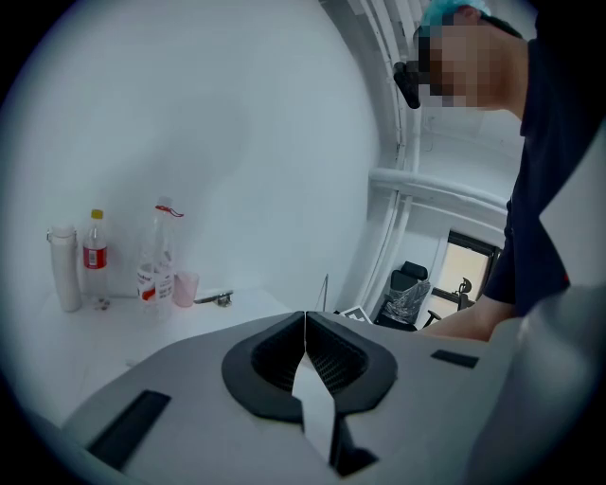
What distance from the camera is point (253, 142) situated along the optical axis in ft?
1.454

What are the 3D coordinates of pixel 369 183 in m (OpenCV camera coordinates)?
(0.832, -0.747, 1.672)

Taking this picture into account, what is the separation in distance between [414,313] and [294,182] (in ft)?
6.384

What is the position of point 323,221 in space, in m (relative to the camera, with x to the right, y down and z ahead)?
(0.131, -0.143, 1.007)

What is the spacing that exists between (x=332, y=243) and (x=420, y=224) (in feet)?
4.537

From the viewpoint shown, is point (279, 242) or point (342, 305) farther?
point (342, 305)

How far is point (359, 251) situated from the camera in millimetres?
2006

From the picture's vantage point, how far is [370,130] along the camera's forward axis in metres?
1.296

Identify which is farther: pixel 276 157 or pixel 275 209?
pixel 275 209

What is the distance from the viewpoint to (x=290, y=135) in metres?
0.558

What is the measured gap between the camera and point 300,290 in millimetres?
1034

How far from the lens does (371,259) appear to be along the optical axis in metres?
1.773

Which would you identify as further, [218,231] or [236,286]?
[236,286]

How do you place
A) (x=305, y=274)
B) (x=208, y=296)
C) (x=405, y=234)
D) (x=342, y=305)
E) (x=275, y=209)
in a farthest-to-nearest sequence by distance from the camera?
(x=342, y=305) → (x=405, y=234) → (x=305, y=274) → (x=275, y=209) → (x=208, y=296)

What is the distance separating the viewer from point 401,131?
138.1 centimetres

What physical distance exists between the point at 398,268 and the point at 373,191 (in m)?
1.137

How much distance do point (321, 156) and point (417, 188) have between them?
4.433ft

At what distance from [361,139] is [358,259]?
152.0 centimetres

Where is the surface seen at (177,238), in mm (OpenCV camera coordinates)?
(-382, -9, 344)

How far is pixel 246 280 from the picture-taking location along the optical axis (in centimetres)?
61.2

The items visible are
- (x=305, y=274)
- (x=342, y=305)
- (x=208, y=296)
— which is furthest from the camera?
(x=342, y=305)

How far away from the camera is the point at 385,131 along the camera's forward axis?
1.776m

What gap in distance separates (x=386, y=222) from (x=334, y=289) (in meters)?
1.093
